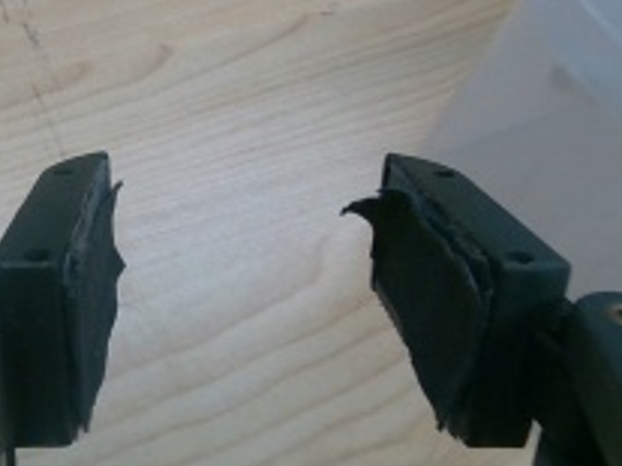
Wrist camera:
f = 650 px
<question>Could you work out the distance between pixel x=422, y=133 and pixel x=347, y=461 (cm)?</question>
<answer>13.0 centimetres or so.</answer>
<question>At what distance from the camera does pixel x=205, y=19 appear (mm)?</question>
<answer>261 millimetres.</answer>
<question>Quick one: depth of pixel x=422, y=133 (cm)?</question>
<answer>Roughly 26.2 centimetres from the viewpoint.</answer>
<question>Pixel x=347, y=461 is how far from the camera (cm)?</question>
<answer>Approximately 19.0 centimetres.</answer>
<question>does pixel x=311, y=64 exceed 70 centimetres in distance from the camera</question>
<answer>no</answer>
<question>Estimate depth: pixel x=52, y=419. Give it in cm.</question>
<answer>7.9 centimetres or so.</answer>
